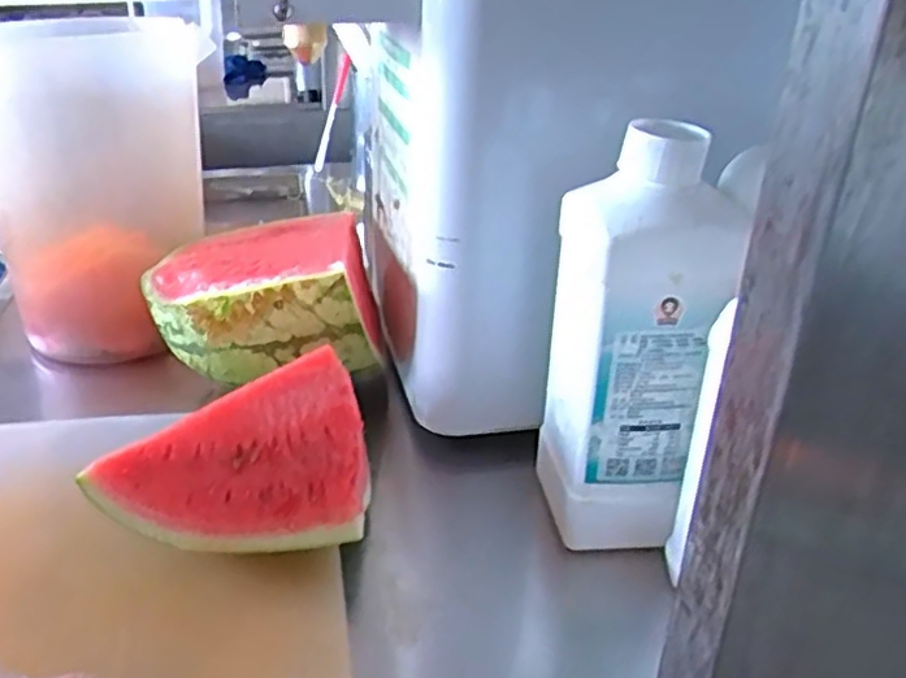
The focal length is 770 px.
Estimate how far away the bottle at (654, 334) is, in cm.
41.9
